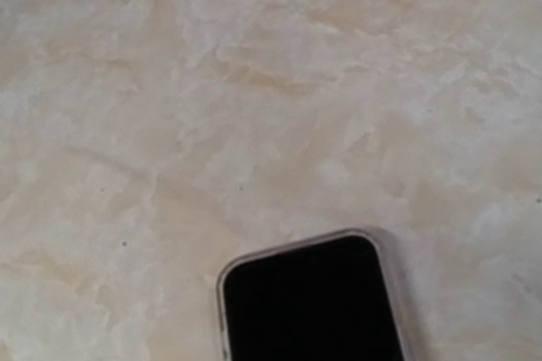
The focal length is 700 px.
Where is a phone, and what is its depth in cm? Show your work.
Position in the image: (312, 338)
Opposite edges: (224, 348), (395, 319)
Apparent size = sqrt((395 - 224)^2 + (348 - 319)^2) = 173 px
Actual size ≈ 7.3 cm
Distance = focal length * actual size / apparent size = 700 * 7.3 / 173 = 29.5 cm
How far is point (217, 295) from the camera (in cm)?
31.1
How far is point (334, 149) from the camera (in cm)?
34.2
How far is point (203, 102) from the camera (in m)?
0.383
